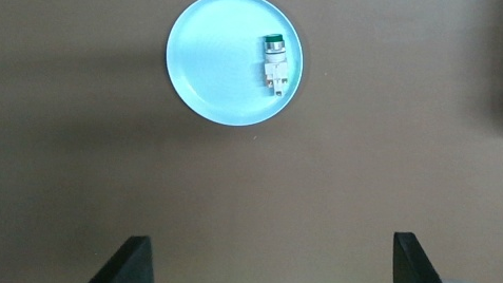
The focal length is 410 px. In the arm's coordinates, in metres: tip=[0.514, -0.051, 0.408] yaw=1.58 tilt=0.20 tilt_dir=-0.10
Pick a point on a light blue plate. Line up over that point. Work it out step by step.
Light blue plate: pixel (216, 39)
Where the gripper would land: (299, 49)
Offset right in the picture ≈ -0.114 m
Offset up in the picture ≈ 0.014 m
Picture right, in the arm's axes = (cos(yaw), sin(yaw)) = (cos(1.58), sin(1.58)) = (-0.009, 1.000)
Picture up, in the arm's axes = (-sin(yaw), cos(yaw)) = (-1.000, -0.009)
Move = offset right × picture right + offset up × picture up = -0.114 × (-0.009, 1.000) + 0.014 × (-1.000, -0.009) = (-0.013, -0.114) m
New position = tip + move = (0.514, -0.051) + (-0.013, -0.114) = (0.501, -0.165) m
Distance to move = √((-0.013)² + (-0.114)²) = 0.115 m
Lined up already (within 0.02 m)? 0.115 ≥ 0.02, so no
